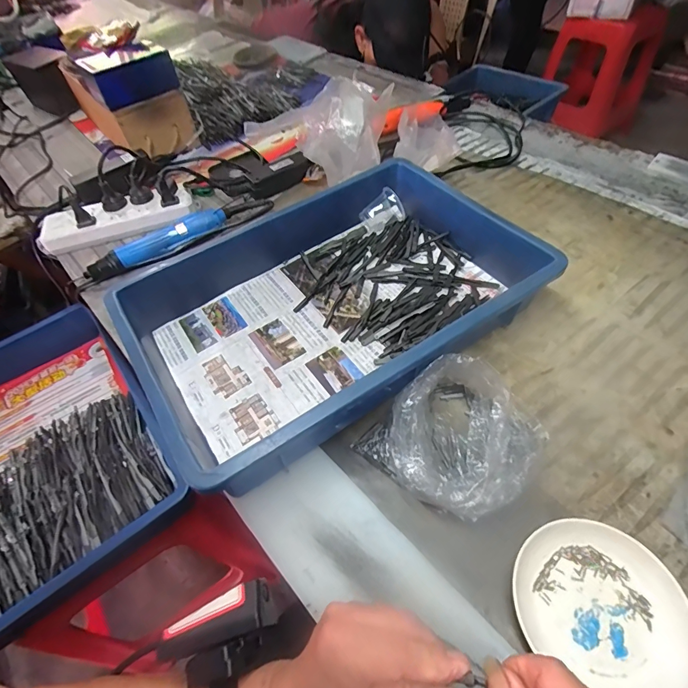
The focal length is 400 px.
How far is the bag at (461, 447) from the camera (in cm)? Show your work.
Edges: (400, 392), (519, 495)
True size ≈ 14.4 cm
Size in the image = sqrt((519 - 400)^2 + (495 - 392)^2) = 157 px
Distance from the camera = focal length * true size / size in the image = 400 * 14.4 / 157 = 36.7 cm
